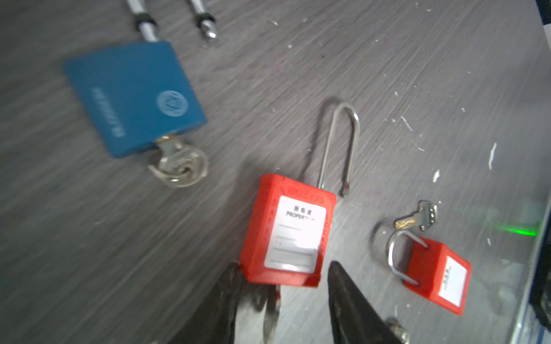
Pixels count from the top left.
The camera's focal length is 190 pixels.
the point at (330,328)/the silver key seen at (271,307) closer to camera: the silver key seen at (271,307)
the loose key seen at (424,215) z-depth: 0.164 metres
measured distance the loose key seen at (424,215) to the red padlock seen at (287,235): 0.139 metres
